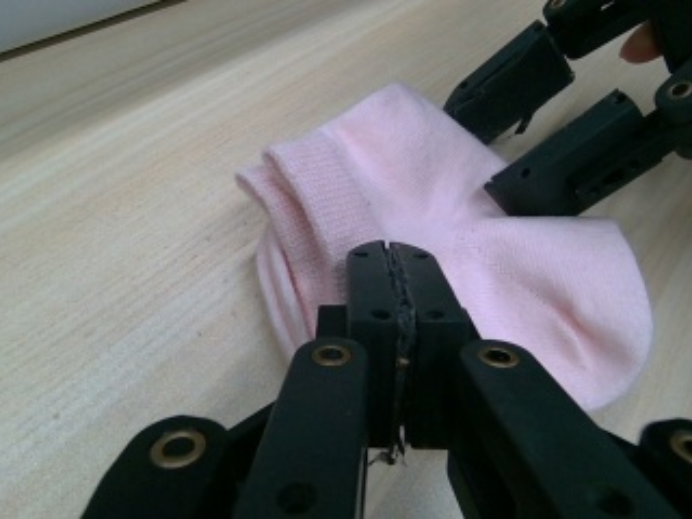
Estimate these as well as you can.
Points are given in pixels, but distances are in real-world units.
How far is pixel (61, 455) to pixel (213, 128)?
0.103 metres
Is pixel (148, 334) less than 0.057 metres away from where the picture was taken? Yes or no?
no
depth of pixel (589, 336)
0.094 metres
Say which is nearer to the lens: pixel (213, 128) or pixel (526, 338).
pixel (526, 338)
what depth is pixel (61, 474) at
0.094 metres
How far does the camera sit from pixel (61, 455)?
0.095 metres
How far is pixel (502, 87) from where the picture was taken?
0.149 metres
